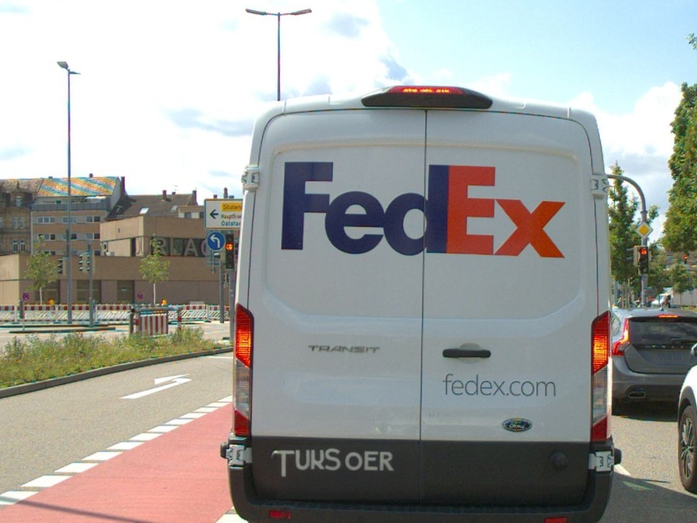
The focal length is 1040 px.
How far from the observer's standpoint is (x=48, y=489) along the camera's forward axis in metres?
8.59

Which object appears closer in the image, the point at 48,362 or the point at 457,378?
the point at 457,378

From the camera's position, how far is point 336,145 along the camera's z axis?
17.4 ft

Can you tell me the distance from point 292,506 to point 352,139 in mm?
1766

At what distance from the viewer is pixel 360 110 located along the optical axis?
17.5 ft

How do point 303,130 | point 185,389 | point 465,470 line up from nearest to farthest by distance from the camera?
point 465,470 < point 303,130 < point 185,389

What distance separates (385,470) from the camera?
510 cm

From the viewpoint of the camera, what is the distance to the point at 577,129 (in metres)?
5.25

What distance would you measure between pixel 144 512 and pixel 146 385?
35.0 ft

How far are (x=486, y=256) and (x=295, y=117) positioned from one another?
3.90ft

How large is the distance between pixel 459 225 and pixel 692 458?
4.47 m

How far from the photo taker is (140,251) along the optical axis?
82.1 meters

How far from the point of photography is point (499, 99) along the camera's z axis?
17.2ft

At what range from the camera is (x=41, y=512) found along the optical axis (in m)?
7.62

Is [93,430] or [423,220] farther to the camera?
[93,430]

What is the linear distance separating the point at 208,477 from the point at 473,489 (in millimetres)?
4601

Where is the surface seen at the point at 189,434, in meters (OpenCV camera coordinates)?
(-1.77, 1.86, 11.89)

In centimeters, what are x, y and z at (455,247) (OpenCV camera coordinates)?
(53, -6, 520)

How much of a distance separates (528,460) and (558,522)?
0.32 metres

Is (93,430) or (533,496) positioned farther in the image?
(93,430)

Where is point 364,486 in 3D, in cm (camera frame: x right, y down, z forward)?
(8, 104, 506)

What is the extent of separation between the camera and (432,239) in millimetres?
5181

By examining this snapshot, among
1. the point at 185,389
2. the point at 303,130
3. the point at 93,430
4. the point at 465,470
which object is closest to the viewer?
the point at 465,470
